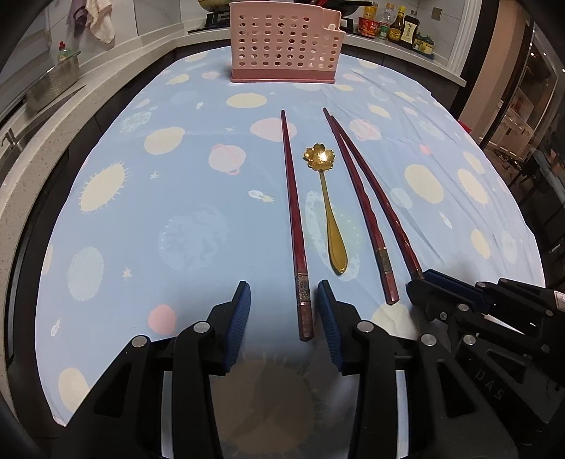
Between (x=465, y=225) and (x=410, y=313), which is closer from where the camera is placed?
(x=410, y=313)

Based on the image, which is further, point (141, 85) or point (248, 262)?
point (141, 85)

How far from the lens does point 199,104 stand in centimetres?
24.2

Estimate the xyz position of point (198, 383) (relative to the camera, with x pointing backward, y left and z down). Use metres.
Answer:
(-0.049, 0.025, 0.046)

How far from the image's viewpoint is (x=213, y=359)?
6.5 cm

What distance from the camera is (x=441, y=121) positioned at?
299mm

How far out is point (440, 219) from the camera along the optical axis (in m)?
0.167

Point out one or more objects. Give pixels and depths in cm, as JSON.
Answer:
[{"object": "pink perforated holder", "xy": [283, 42], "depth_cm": 24.1}, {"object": "gold spoon", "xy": [327, 208], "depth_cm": 16.2}, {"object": "blue cloth", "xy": [177, 219], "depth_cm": 14.8}]

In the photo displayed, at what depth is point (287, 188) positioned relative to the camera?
0.554ft

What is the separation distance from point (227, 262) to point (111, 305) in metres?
0.092

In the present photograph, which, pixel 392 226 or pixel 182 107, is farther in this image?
pixel 182 107

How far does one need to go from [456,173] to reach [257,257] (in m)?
0.273

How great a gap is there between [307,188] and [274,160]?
0.042 metres

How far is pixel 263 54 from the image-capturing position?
0.256 meters

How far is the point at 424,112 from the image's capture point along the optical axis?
12.15 inches

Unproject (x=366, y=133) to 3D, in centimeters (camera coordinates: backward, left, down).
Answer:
(-22.5, -9.8, -11.2)

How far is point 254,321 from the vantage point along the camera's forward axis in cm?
11.6

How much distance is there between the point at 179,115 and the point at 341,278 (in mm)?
260
